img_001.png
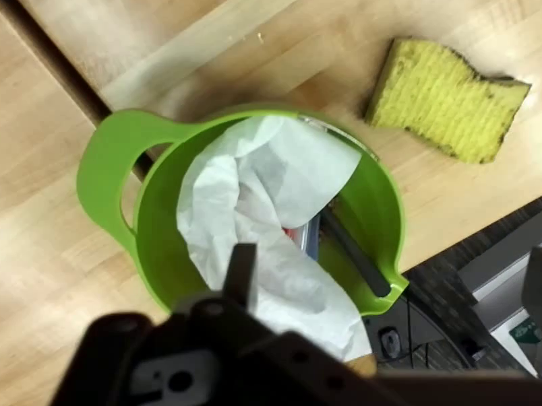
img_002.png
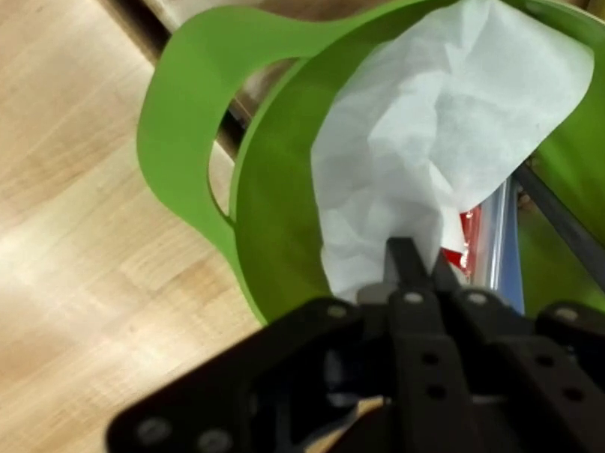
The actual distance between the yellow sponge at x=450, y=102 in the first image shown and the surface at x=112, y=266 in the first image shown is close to 32 cm.
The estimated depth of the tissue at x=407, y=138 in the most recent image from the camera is 17 cm.
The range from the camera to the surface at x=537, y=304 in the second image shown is 28 cm.
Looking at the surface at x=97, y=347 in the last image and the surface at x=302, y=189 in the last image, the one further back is the surface at x=97, y=347 in the last image.
